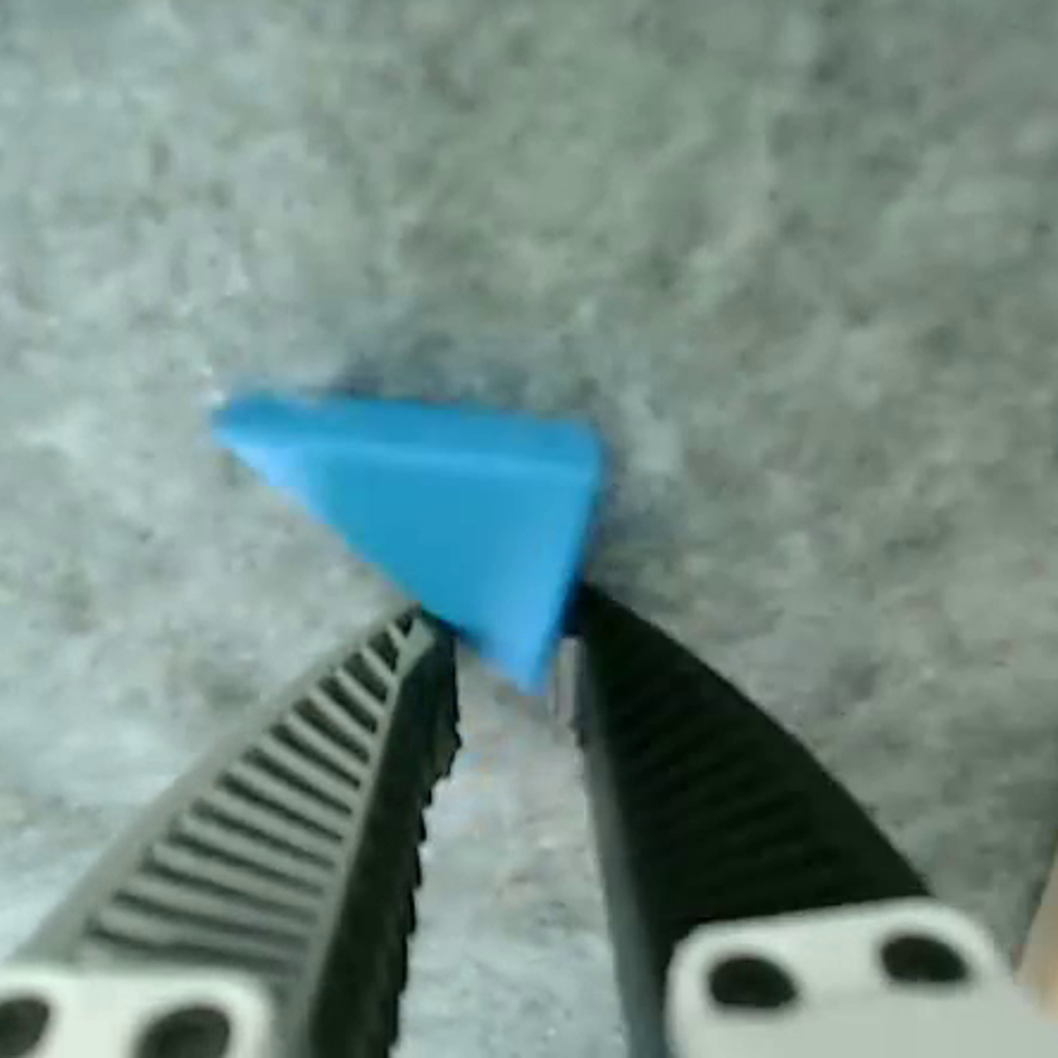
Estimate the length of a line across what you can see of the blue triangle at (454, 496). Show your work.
Actual size ≈ 2.1 cm
Opposite edges: (389, 575), (525, 412)
Size in the image = sqrt((525 - 389)^2 + (575 - 412)^2) = 212 px
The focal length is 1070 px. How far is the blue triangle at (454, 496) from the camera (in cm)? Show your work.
Depth = focal length * actual size / size in the image = 1070 * 2.1 / 212 = 10.6 cm
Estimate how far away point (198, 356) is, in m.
0.095
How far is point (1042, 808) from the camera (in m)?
0.142
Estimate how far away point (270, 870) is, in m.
0.084
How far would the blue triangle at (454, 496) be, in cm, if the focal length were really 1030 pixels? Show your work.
Depth = focal length * actual size / size in the image = 1030 * 2.1 / 212 = 10.2 cm
